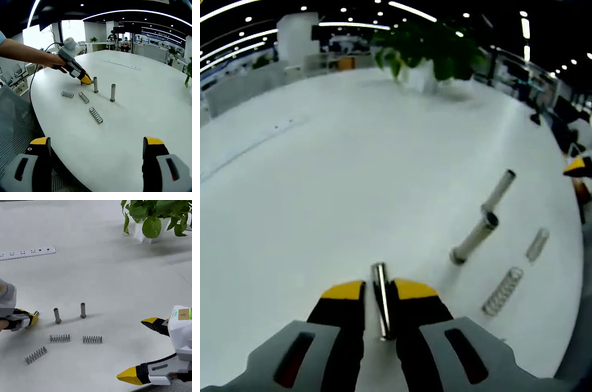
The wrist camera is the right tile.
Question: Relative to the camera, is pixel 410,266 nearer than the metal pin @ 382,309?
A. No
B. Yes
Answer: A

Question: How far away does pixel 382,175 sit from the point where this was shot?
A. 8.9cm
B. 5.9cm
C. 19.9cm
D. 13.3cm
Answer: C

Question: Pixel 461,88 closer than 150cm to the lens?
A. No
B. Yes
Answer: B

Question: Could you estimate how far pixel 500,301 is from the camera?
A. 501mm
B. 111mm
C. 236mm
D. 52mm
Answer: B

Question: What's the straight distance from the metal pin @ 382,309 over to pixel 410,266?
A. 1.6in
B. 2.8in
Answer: A

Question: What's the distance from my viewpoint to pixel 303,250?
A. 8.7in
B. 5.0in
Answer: B

